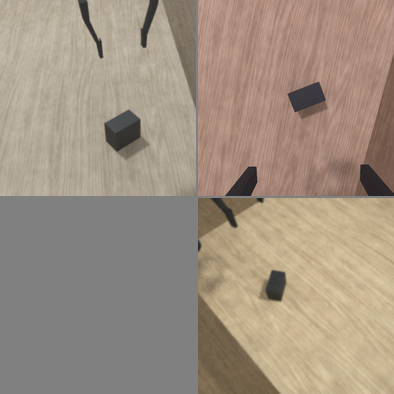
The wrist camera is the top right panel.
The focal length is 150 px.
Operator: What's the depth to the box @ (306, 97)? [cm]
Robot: approx. 32.2 cm
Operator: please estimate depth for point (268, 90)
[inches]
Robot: approx. 15.3 in
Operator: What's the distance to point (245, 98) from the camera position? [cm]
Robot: approx. 39.3 cm
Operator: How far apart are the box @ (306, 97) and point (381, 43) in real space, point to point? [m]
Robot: approx. 0.238 m
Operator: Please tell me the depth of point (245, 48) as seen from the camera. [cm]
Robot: approx. 38.3 cm
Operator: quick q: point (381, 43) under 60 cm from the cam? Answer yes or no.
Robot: yes
